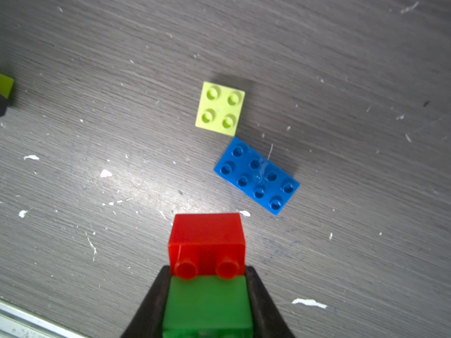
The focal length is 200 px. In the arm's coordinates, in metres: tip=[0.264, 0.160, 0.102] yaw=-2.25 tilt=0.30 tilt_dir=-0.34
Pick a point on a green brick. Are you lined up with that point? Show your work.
Green brick: at (206, 302)
Spot straight below the gripper: (225, 201)
Offset right in the picture ≈ -0.001 m
Offset up in the picture ≈ 0.007 m (as if seen from straight overhead; perspective puts the point's pixel below the landing spot)
Picture right, in the arm's axes = (cos(yaw), sin(yaw)) = (cos(-2.25), sin(-2.25)) = (-0.628, -0.778)
Picture up, in the arm's axes = (-sin(yaw), cos(yaw)) = (0.778, -0.628)
Move = offset right · picture right + offset up · picture up = -0.001 · (-0.628, -0.778) + 0.007 · (0.778, -0.628) = (0.006, -0.004) m
Goal = tip + move = (0.264, 0.160) + (0.006, -0.004) = (0.270, 0.156) m
Length of the move = √(0.006² + (-0.004)²) = 0.007 m
Lined up (within 0.02 m)? 0.007 < 0.02, so yes
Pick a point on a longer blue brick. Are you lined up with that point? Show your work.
Longer blue brick: at (257, 175)
Spot straight below the gripper: (225, 201)
Offset right in the picture ≈ 0.025 m
Offset up in the picture ≈ 0.029 m
Picture right, in the arm's axes = (cos(yaw), sin(yaw)) = (cos(-2.25), sin(-2.25)) = (-0.628, -0.778)
Picture up, in the arm's axes = (-sin(yaw), cos(yaw)) = (0.778, -0.628)
Move = offset right · picture right + offset up · picture up = 0.025 · (-0.628, -0.778) + 0.029 · (0.778, -0.628) = (0.007, -0.038) m
Goal = tip + move = (0.264, 0.160) + (0.007, -0.038) = (0.271, 0.122) m
Length of the move = √(0.007² + (-0.038)²) = 0.039 m
Lined up (within 0.02 m)? 0.039 ≥ 0.02, so no
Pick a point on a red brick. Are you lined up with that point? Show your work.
Red brick: at (206, 238)
Spot straight below the gripper: (225, 201)
Offset right in the picture ≈ -0.002 m
Offset up in the picture ≈ 0.025 m (as if seen from straight overhead; perspective puts the point's pixel below the landing spot)
Picture right, in the arm's axes = (cos(yaw), sin(yaw)) = (cos(-2.25), sin(-2.25)) = (-0.628, -0.778)
Picture up, in the arm's axes = (-sin(yaw), cos(yaw)) = (0.778, -0.628)
Move = offset right · picture right + offset up · picture up = -0.002 · (-0.628, -0.778) + 0.025 · (0.778, -0.628) = (0.021, -0.014) m
Goal = tip + move = (0.264, 0.160) + (0.021, -0.014) = (0.285, 0.146) m
Length of the move = √(0.021² + (-0.014)²) = 0.025 m
Lined up (within 0.02 m)? 0.025 ≥ 0.02, so no
